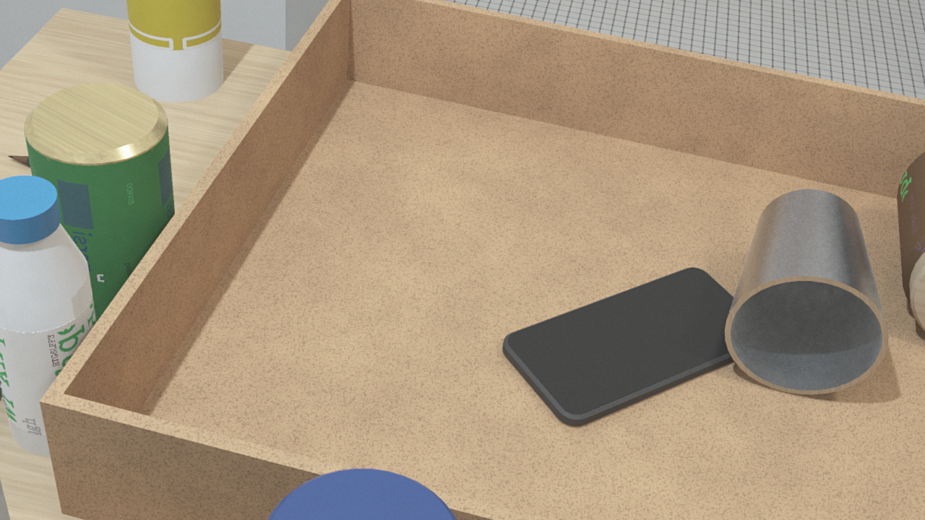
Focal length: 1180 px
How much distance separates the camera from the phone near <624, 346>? 638 millimetres.
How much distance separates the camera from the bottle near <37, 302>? 498 millimetres.
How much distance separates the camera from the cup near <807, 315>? 665 millimetres.
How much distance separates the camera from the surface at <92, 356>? 512 millimetres.
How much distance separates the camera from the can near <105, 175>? 547 millimetres.
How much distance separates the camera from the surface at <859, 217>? 763 millimetres.
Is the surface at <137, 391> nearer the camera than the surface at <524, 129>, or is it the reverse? The surface at <137, 391>.
